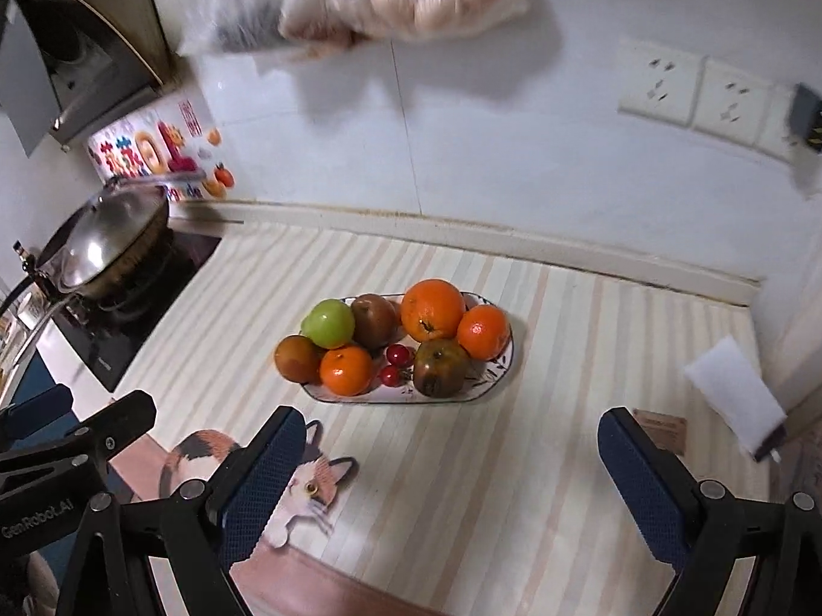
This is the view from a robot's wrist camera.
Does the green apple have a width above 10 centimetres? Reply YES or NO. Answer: NO
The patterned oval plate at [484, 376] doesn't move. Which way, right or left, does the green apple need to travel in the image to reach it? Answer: right
